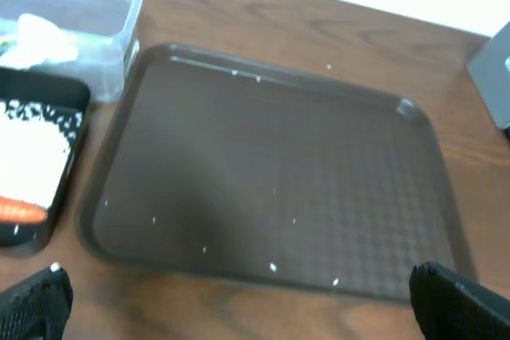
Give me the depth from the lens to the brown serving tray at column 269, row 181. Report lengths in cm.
Approximately 40.2 cm.
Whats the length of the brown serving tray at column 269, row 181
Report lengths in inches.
Looks like 16.4 in.
